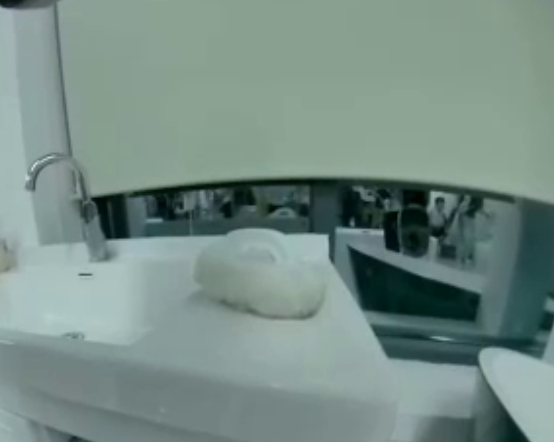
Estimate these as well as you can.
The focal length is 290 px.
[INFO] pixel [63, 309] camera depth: 535 millimeters
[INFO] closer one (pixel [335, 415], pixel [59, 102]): Pixel [335, 415]
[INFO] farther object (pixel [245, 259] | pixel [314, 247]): Pixel [314, 247]
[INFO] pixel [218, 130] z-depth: 822 millimeters
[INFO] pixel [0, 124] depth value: 642 millimeters
